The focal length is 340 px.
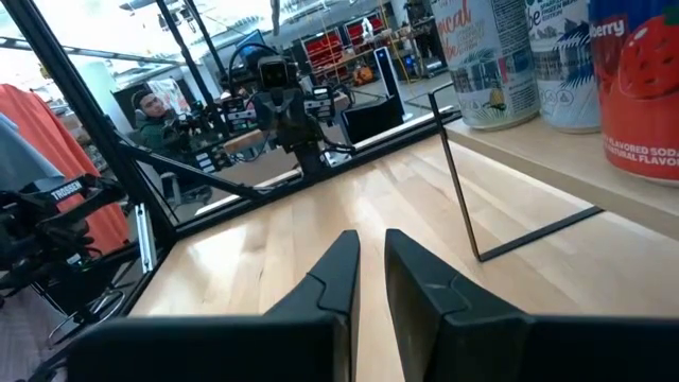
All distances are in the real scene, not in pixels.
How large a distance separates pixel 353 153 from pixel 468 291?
0.737 meters

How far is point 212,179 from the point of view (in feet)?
2.422

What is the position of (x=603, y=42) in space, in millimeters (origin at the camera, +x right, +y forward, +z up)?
(97, 125, 54)

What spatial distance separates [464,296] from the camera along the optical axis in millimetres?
65

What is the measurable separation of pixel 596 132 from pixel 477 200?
0.892ft

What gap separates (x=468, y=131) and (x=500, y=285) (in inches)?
5.67

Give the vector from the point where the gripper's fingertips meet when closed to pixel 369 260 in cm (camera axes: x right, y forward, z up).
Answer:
(2.6, 31.0, -6.6)

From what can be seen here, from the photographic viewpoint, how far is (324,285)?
6.9cm

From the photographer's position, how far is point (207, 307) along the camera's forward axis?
462 millimetres

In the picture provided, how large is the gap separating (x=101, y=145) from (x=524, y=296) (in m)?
0.744

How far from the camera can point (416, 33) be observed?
181.29 inches

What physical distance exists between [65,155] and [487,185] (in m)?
3.256

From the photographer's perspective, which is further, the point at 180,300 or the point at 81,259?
the point at 81,259

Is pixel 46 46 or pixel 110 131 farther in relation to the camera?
pixel 110 131

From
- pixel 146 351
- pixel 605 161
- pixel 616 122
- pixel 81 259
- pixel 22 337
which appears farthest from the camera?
pixel 22 337

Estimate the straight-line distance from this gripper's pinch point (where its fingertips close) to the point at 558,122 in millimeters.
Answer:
153

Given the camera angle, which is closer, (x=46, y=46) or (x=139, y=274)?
(x=46, y=46)

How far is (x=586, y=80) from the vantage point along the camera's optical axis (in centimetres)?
17.5

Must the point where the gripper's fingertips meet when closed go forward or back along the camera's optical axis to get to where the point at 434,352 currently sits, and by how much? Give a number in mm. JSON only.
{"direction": "back", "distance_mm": 43}

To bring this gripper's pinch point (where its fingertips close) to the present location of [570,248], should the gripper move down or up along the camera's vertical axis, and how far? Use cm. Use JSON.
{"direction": "down", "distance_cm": 3.5}

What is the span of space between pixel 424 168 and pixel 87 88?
25.07 inches

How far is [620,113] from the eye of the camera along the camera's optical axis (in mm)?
129

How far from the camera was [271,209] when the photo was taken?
71.7cm

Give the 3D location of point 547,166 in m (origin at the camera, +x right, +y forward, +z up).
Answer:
(0.107, 0.177, 0.013)

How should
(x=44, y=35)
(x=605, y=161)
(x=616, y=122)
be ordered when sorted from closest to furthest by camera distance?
1. (x=616, y=122)
2. (x=605, y=161)
3. (x=44, y=35)

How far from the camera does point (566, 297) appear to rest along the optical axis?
272 mm

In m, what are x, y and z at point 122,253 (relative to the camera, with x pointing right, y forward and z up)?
(-0.495, 0.781, -0.142)
